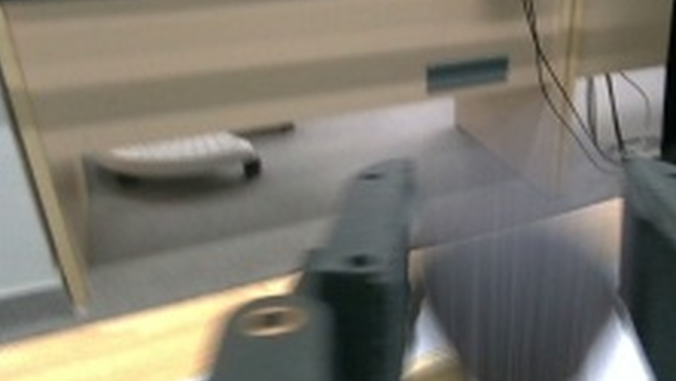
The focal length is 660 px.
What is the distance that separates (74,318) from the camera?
139.9 cm

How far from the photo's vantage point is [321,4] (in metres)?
1.345

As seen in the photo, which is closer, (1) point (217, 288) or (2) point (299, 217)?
(1) point (217, 288)

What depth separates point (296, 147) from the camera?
2103 millimetres

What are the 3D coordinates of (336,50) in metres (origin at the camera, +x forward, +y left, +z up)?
(1.404, -0.001, 0.295)

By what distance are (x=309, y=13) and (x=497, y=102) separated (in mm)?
748

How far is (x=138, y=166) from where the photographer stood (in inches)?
71.43

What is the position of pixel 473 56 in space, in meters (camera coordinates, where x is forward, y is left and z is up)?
(1.496, -0.315, 0.311)

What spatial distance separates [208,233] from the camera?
1.674m

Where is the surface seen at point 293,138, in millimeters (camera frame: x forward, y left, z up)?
(2169, 132, 167)

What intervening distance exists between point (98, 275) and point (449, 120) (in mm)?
1217

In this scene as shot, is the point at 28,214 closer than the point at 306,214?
Yes

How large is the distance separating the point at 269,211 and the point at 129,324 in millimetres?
1330

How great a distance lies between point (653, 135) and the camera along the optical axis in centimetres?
178.6

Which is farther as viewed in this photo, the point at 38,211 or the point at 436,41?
the point at 436,41

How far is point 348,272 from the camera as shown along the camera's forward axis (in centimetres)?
7.7

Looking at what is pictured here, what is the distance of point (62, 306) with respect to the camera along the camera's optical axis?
1.431 metres

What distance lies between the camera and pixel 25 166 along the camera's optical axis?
131.0 cm

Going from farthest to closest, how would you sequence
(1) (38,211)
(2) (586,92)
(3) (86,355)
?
(2) (586,92) > (1) (38,211) > (3) (86,355)

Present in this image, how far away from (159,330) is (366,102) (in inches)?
44.34

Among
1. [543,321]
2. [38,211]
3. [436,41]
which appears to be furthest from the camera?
[436,41]

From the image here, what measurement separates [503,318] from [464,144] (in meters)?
1.999

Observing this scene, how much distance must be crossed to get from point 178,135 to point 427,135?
962 millimetres
